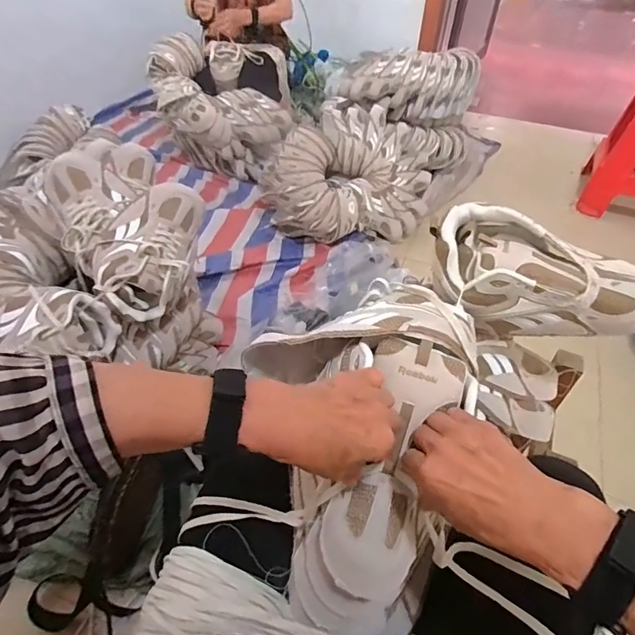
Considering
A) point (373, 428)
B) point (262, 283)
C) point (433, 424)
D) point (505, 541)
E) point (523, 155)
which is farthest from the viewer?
point (523, 155)

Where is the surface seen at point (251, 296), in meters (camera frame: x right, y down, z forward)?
(-0.204, -0.066, 1.369)

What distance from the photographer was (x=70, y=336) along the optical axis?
720mm

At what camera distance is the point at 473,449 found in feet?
1.044

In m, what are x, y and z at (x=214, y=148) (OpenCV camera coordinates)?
(-0.422, -0.693, 1.804)

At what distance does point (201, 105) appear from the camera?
1643mm

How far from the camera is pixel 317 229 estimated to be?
1467mm

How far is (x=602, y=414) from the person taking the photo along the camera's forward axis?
1.106 meters

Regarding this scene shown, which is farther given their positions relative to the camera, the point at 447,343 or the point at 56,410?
the point at 447,343

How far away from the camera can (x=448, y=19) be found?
2.382 metres

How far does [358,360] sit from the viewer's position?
0.401 m

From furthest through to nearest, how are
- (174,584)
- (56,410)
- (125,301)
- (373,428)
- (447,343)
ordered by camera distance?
(125,301) → (174,584) → (447,343) → (373,428) → (56,410)

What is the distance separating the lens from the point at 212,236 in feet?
5.363

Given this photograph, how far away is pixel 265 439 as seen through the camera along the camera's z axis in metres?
0.290

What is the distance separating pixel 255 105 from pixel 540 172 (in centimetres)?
130.9

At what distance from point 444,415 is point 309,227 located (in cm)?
116.4

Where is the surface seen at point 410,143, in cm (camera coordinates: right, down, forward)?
(37.0, -69.2, 174.6)

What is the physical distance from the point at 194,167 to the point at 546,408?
1848 mm

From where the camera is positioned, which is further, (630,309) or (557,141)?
(557,141)

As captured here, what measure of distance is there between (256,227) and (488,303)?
1269 millimetres

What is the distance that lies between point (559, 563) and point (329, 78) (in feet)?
8.094

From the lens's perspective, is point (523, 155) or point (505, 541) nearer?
point (505, 541)

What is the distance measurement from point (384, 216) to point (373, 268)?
10.77 inches
